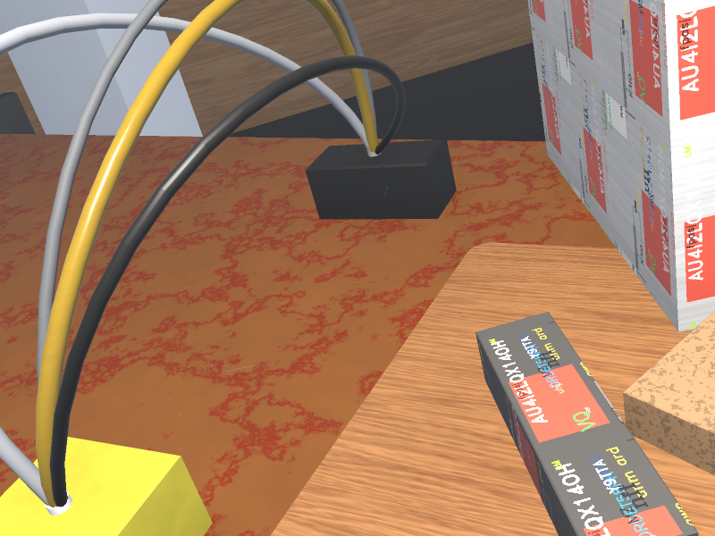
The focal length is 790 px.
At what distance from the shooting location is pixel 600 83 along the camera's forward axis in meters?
0.53

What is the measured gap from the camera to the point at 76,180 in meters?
1.03

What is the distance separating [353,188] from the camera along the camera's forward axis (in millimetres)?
715

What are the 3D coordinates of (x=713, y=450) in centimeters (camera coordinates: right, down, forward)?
(17.3, 8.9, 38.1)

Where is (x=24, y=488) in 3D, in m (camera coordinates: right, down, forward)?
(-0.179, 0.119, 0.423)

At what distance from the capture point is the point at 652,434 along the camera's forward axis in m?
0.41

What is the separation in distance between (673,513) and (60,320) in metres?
0.28

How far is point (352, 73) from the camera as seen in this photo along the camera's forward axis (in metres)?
0.64

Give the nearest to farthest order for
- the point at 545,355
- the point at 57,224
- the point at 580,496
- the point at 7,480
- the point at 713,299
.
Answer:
the point at 580,496, the point at 57,224, the point at 545,355, the point at 713,299, the point at 7,480

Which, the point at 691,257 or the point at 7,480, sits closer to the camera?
the point at 691,257

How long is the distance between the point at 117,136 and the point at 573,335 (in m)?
0.31

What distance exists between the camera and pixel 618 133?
51.2cm

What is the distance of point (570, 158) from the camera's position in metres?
0.66

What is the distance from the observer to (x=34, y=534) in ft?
1.28

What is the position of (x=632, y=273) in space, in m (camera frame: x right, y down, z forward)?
(0.193, 0.004, 0.553)

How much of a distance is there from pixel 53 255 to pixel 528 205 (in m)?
0.42

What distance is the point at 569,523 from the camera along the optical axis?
1.126ft

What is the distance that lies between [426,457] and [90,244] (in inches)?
8.57

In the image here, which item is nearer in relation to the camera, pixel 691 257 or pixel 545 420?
pixel 545 420

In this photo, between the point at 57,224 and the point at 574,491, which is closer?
the point at 574,491

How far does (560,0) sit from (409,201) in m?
0.21

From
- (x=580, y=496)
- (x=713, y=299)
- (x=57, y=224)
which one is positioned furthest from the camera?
(x=713, y=299)

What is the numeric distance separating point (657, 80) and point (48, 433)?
36.0 cm
